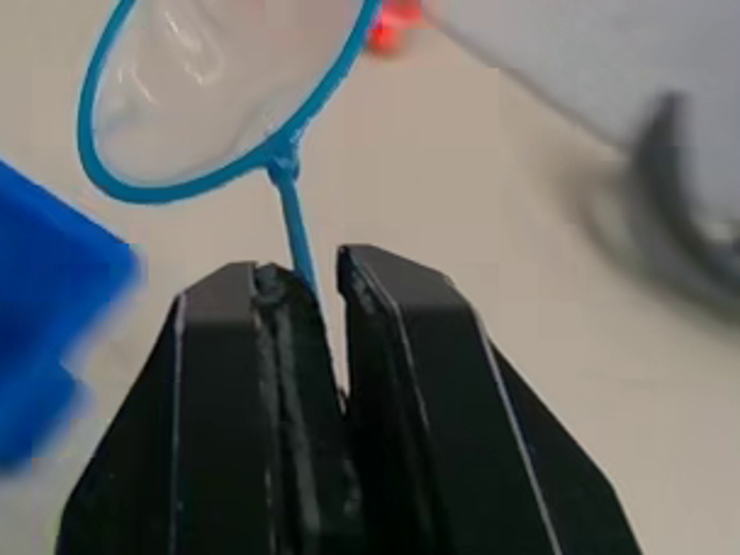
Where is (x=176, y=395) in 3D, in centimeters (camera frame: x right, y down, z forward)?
(-1.4, 0.8, 6.7)

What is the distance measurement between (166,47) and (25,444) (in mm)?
155

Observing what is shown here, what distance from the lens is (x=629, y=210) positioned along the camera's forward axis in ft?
1.871

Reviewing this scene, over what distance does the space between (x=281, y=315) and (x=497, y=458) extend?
0.078 feet

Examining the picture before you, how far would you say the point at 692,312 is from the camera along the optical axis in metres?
0.535

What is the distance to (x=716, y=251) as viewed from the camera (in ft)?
1.721

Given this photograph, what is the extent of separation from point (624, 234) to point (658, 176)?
39 mm

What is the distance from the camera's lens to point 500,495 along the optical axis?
0.205ft

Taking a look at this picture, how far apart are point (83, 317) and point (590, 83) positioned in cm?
44.7

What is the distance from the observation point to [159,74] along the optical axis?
197 mm

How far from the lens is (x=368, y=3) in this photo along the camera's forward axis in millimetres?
180

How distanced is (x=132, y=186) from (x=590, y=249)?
1.264ft

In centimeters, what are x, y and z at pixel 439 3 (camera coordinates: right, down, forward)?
(4.5, -18.3, 63.8)

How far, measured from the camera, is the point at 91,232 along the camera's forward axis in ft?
0.943

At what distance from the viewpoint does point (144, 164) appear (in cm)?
19.2

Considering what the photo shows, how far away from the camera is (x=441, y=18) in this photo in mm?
631

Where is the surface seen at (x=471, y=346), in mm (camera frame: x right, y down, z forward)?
(7, 5, 72)
